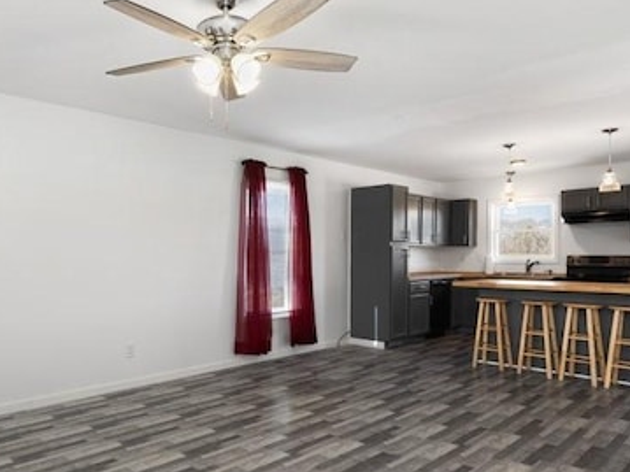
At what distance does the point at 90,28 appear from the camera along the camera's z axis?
9.35ft

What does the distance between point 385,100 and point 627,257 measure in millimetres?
5239

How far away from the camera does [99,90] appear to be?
389cm

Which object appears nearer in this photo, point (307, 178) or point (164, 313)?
point (164, 313)

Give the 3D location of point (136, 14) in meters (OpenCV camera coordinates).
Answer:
(-0.74, -0.91, 2.08)

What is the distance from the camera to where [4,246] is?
3.80 meters

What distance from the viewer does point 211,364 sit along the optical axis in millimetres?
5433

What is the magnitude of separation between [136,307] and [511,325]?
4187 millimetres

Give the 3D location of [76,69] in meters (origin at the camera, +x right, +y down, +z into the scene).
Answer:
(-1.66, -1.16, 3.43)

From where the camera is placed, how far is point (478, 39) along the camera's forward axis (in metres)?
3.36

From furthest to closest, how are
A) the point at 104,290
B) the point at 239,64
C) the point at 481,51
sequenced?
the point at 104,290
the point at 481,51
the point at 239,64

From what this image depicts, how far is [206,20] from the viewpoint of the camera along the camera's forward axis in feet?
8.90

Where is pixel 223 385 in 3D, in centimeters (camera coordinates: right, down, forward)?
(-90, 145, 488)

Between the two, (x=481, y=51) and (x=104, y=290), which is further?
(x=104, y=290)

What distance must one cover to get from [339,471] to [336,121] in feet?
10.6

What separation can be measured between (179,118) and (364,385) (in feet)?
10.2

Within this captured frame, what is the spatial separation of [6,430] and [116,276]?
5.37ft

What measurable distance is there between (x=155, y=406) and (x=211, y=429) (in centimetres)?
75

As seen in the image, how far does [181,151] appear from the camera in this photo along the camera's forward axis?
5.24 m

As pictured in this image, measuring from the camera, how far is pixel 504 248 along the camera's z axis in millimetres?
9085

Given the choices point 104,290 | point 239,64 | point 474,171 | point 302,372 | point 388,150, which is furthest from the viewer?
point 474,171

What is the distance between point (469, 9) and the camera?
297 cm

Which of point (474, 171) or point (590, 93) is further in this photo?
point (474, 171)
